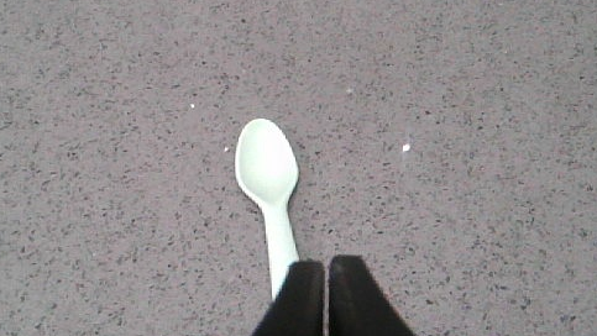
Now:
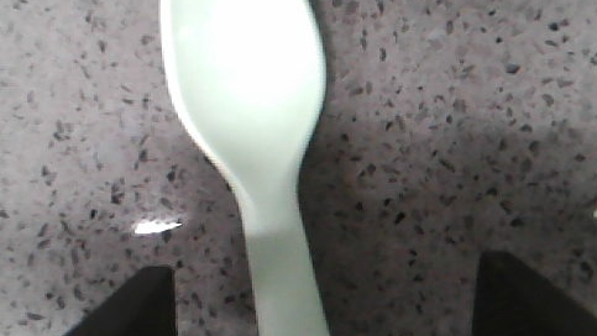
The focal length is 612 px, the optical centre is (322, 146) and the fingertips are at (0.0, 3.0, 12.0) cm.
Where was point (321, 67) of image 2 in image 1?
[296, 172]
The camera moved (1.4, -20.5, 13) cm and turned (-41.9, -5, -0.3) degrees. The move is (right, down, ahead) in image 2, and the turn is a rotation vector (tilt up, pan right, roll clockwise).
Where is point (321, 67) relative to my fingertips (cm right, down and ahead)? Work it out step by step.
Match in image 1: (296, 172)
Lens distortion: small
Without the rotation = (296, 172) rotated by (41.9, 5, 0.3) degrees = (354, -358)
Shift in y = -358 - 67 = -425 px
Pixels from centre = -358 - 146 = -504 px
Depth = (focal length * move down - pixels from centre * move ahead) / shift = (612 * (-20.5) - (-504) * 13) / (-425) = (-12546 - (-6552)) / (-425) = -5994 / (-425) = 14.1 cm
Right of the camera = (x - centre x) * depth / focal length = (321 - 322) * 14.1 / 612 = 0.0 cm
Down from the camera = (y - centre y) * depth / focal length = (67 - 146) * 14.1 / 612 = -1.8 cm
From the fingertips = (right, down, depth) - fingertips = (0.0, -1.8, 14.1) - (0.0, 3.0, 12.0) = (0.0, -4.8, 2.1) cm
Would the fingertips close on that exact spot? no
